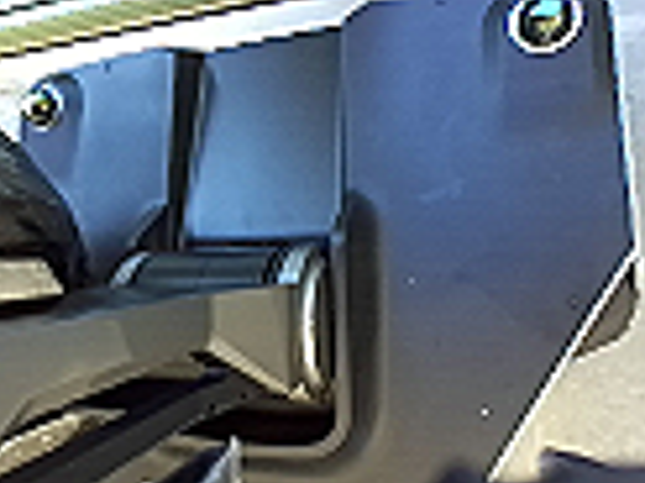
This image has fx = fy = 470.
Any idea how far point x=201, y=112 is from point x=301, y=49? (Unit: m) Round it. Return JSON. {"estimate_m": 0.13}
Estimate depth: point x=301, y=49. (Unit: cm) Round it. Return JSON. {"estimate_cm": 51}
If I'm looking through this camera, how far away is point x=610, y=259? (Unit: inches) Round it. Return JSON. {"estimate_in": 14}
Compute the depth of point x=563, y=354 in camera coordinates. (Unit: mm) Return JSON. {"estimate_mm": 358}
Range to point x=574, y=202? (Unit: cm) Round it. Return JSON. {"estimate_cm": 37}
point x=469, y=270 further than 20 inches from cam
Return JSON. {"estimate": false}
